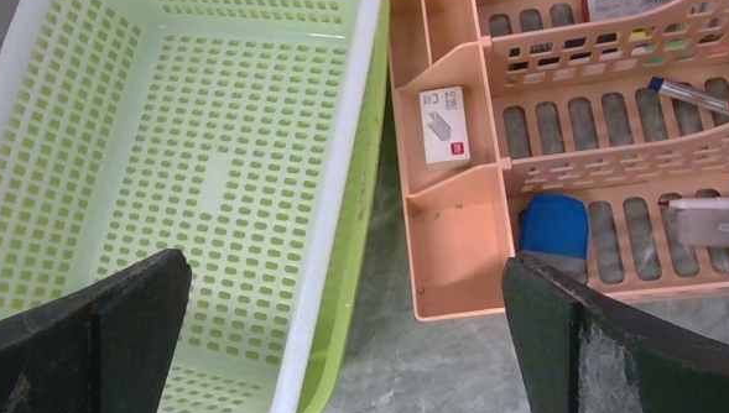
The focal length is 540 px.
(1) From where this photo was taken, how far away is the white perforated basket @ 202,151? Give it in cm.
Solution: 44.2 centimetres
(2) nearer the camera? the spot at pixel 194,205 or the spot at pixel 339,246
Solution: The spot at pixel 339,246
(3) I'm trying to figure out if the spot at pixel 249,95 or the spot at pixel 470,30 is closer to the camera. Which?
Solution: The spot at pixel 470,30
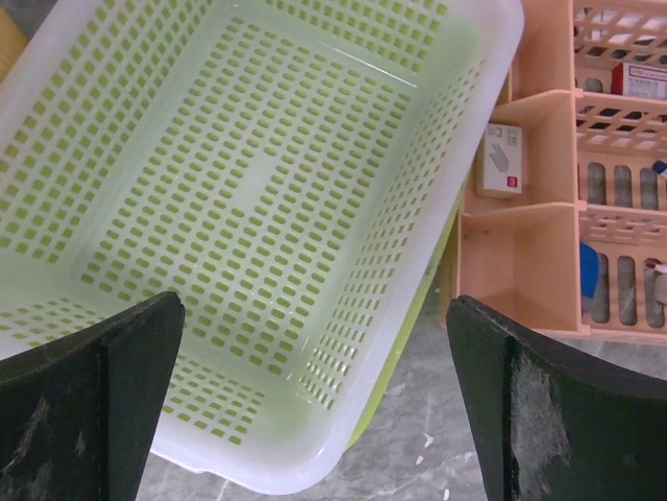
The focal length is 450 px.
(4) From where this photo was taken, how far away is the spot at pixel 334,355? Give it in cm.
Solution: 29.3 centimetres
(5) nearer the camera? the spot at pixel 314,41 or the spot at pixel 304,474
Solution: The spot at pixel 304,474
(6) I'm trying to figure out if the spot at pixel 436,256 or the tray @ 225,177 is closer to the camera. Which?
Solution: The spot at pixel 436,256
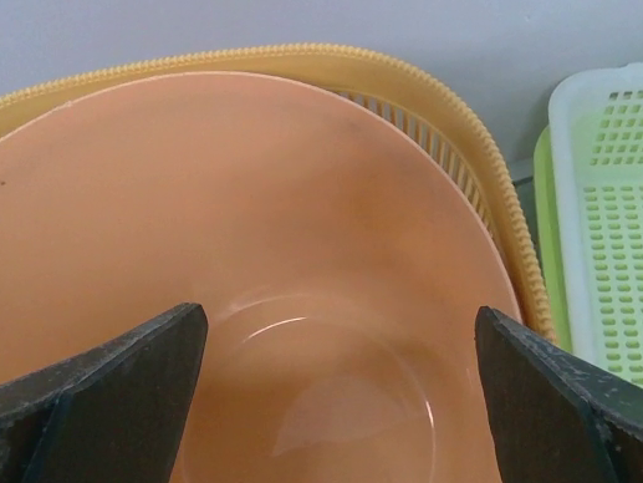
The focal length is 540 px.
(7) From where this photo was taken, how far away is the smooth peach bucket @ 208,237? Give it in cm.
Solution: 24.9 centimetres
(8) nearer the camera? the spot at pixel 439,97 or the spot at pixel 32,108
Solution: The spot at pixel 439,97
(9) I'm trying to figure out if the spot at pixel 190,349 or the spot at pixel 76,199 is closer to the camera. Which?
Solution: The spot at pixel 190,349
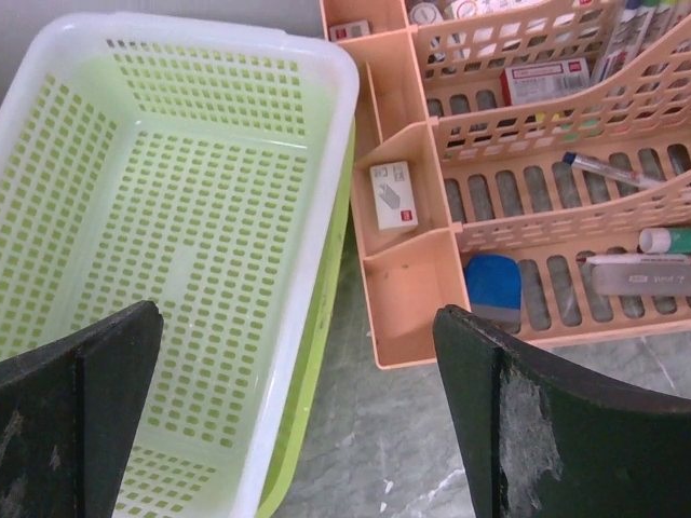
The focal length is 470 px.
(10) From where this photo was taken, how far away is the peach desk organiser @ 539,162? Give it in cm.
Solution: 41.2 centimetres
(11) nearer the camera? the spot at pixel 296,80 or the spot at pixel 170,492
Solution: The spot at pixel 170,492
